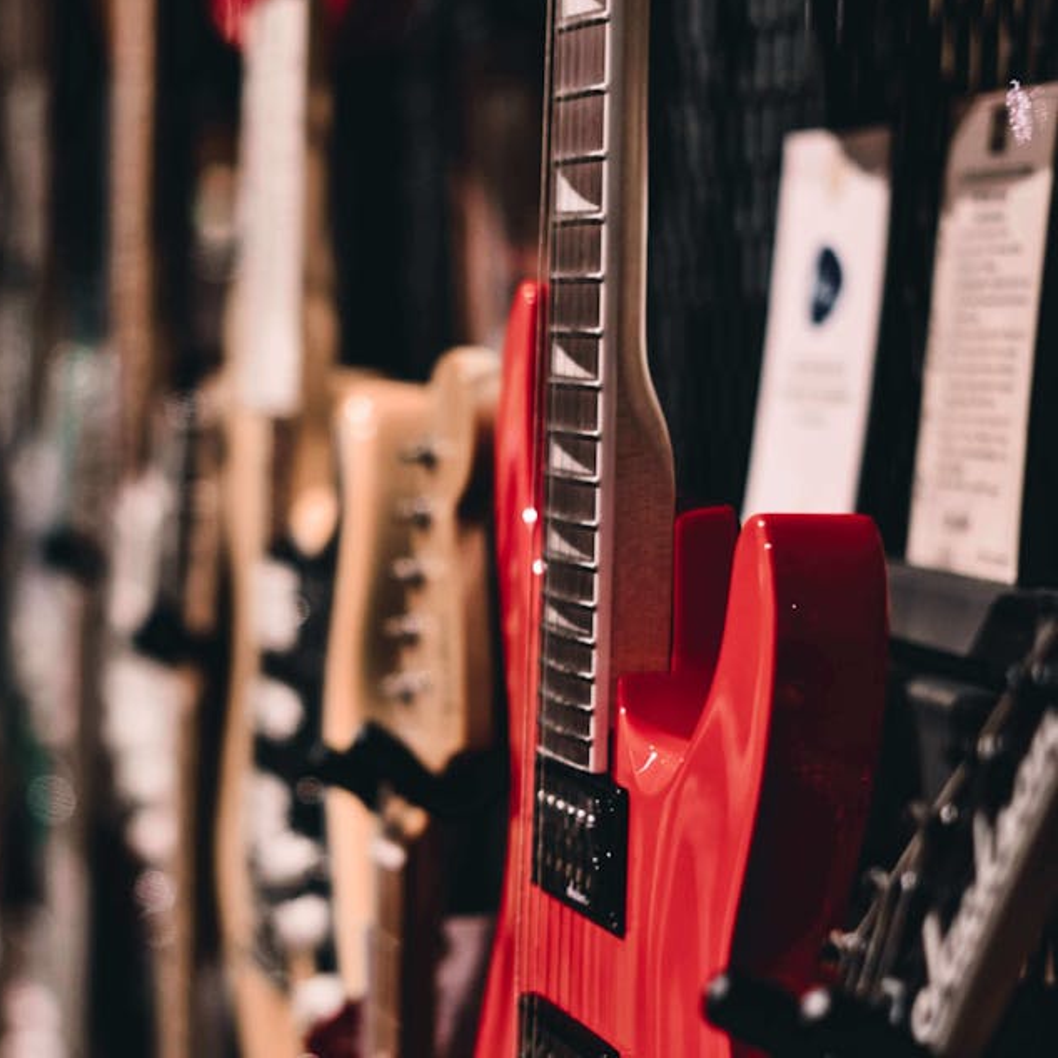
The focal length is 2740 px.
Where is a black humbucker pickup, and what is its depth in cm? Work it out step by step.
Position in the image: (581, 841)
Opposite edges: (561, 763), (601, 927)
Apparent size = sqrt((601 - 561)^2 + (927 - 763)^2) = 169 px
Real size ≈ 4.8 cm
Distance from the camera = focal length * real size / apparent size = 2740 * 4.8 / 169 = 77.8 cm
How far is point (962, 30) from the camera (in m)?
0.790
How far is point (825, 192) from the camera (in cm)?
85.7
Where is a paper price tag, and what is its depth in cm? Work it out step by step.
Position in the image: (820, 322)
Opposite edges: (800, 509), (843, 136)
Apparent size = sqrt((843 - 800)^2 + (509 - 136)^2) = 375 px
Real size ≈ 11.7 cm
Distance from the camera = focal length * real size / apparent size = 2740 * 11.7 / 375 = 85.5 cm
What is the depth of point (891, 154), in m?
0.834
